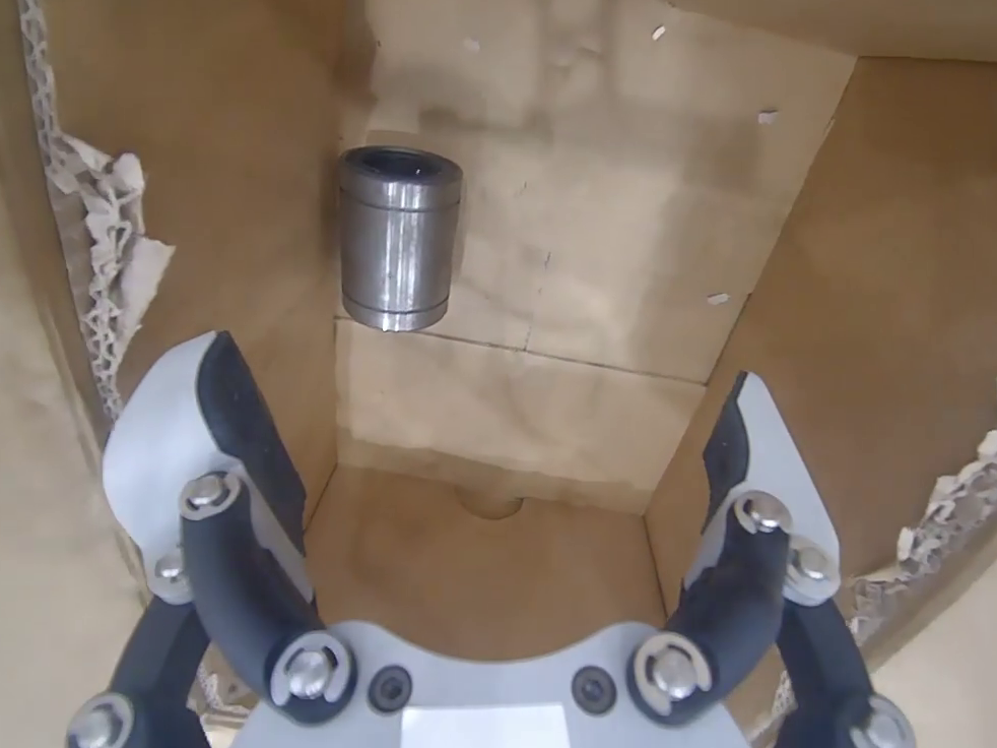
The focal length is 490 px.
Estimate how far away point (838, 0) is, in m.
0.120
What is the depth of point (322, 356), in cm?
26.4
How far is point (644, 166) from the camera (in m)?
0.226
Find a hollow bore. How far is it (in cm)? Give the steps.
Position in the image: (400, 247)
Opposite edges: (339, 238), (460, 238)
Span in the image = 460 - 339 = 121 px
Physical span: about 5.1 cm
Distance from the camera = focal length * physical span / span in the image = 490 * 5.1 / 121 = 20.7 cm
